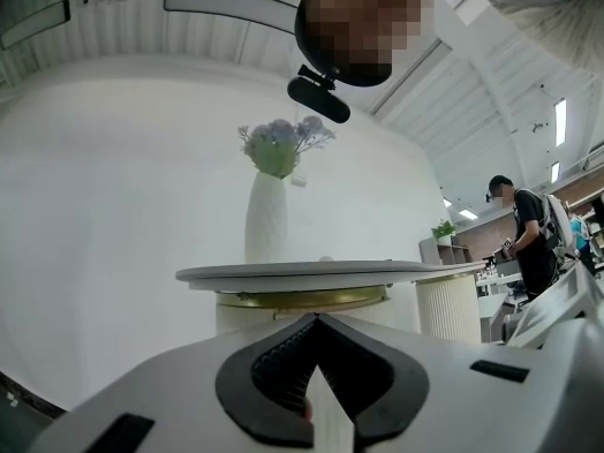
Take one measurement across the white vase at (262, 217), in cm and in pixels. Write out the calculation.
Physical size: about 6.9 cm
Endpoints: (246, 217), (287, 217)
Size in the image = 287 - 246 = 41 px
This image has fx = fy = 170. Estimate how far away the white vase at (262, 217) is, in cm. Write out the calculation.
Depth = focal length * physical size / size in the image = 170 * 6.9 / 41 = 28.6 cm
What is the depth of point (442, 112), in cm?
173.0
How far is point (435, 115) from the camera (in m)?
1.80
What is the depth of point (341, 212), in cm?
102.1
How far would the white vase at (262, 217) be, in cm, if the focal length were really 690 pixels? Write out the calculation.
Depth = focal length * physical size / size in the image = 690 * 6.9 / 41 = 116.1 cm
